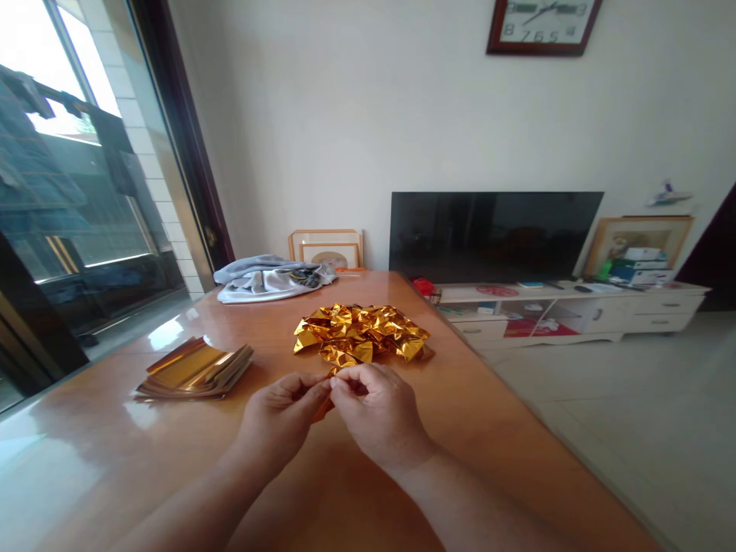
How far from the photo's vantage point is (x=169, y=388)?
1.273ft

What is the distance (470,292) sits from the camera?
63.37 inches

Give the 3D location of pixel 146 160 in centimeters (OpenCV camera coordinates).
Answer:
(-105.2, -73.0, 117.5)

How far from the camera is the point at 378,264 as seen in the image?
159.0cm

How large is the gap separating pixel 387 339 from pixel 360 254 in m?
1.212

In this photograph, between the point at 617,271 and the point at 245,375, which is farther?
the point at 617,271

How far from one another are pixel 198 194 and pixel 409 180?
1.077 m

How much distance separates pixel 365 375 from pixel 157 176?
160.1cm

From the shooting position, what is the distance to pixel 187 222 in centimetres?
127.0

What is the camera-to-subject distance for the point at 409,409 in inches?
9.52

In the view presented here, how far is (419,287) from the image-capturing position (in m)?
1.528

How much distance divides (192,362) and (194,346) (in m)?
0.046

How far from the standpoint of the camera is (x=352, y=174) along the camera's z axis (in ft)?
4.531

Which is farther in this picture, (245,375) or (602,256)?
(602,256)

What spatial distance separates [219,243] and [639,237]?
10.113 ft

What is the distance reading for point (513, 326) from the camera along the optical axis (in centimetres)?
164.7

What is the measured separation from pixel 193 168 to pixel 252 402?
4.781 ft

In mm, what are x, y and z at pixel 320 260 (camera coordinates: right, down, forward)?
(-331, -139, 1696)

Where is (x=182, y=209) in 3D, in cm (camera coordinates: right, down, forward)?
(-93.8, -44.7, 124.1)

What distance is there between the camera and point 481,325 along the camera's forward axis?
156.7 cm
